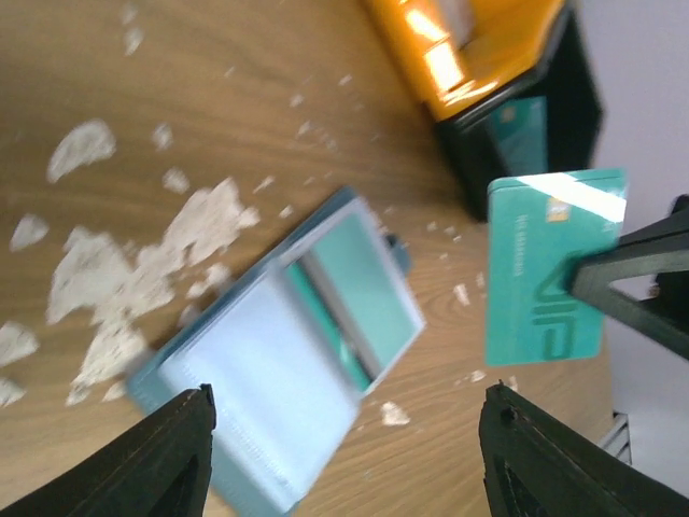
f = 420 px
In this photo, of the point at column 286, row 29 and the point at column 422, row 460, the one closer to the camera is the point at column 286, row 29.
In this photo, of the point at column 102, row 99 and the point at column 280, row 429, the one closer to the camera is the point at column 102, row 99.
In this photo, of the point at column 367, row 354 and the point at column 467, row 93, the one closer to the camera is the point at column 367, row 354.
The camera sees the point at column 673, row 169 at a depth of 0.610 m.
